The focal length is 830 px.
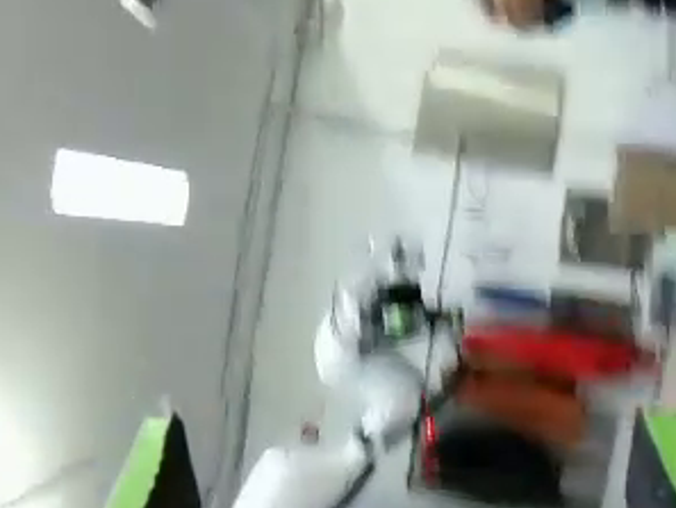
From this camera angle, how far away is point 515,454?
14.271ft

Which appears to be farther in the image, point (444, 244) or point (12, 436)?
point (444, 244)

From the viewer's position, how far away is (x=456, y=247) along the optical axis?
461.6cm

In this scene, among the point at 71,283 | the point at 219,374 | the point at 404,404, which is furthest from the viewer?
the point at 219,374

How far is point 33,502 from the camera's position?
262.8 centimetres

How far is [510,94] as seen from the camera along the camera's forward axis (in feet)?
14.758

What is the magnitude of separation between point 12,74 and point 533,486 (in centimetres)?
335.8

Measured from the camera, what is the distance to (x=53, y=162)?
8.887 ft

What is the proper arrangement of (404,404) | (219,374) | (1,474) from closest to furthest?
(404,404) → (1,474) → (219,374)

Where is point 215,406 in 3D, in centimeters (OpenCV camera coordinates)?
(-63.7, 78.8, 418.7)

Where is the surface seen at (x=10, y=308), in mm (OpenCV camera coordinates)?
(-1055, 185, 2516)

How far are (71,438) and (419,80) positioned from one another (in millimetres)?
2821

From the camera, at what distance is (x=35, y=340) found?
2652 millimetres

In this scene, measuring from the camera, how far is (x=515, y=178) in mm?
4563

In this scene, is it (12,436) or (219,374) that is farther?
(219,374)

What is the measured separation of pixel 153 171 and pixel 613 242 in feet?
8.352

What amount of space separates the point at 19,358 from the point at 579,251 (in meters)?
3.061

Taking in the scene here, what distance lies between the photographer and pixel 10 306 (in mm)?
2515

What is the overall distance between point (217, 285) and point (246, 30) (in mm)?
1340

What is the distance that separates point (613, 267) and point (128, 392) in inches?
105.75

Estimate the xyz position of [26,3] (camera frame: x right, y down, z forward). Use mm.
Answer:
(-1020, -791, 2460)

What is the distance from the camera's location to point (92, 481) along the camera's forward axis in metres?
3.031

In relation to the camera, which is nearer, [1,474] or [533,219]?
[1,474]
